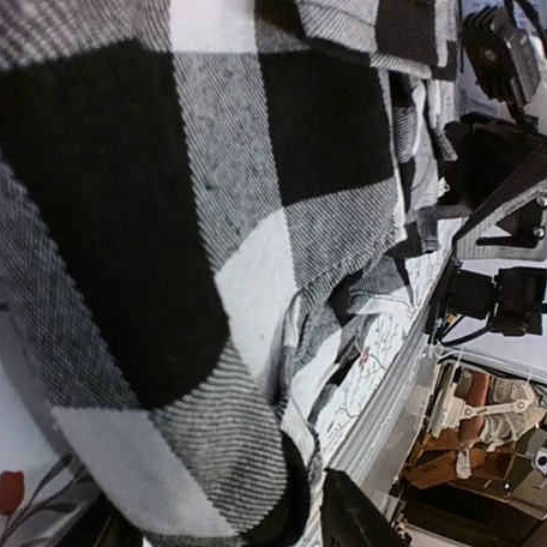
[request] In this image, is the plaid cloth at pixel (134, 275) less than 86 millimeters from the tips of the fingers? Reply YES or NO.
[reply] YES
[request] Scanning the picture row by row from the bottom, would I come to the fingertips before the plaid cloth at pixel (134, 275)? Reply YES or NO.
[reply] YES
